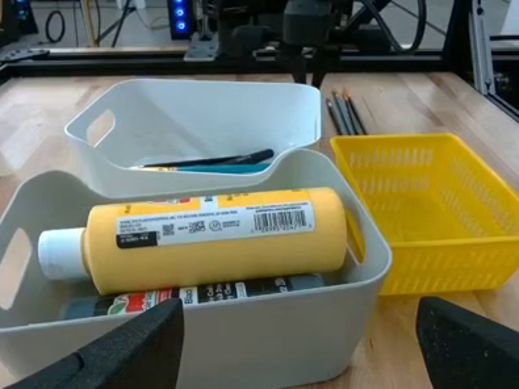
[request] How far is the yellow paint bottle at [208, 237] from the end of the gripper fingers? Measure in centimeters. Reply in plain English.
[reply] Distance from the fingertips to the yellow paint bottle at [208, 237]: 12cm.
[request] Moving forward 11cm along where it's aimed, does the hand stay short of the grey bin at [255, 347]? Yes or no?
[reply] no
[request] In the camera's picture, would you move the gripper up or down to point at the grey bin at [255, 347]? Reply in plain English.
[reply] To point straight at the grey bin at [255, 347], the robot's hand shifts in its camera picture down.
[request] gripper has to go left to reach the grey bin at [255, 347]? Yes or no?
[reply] yes
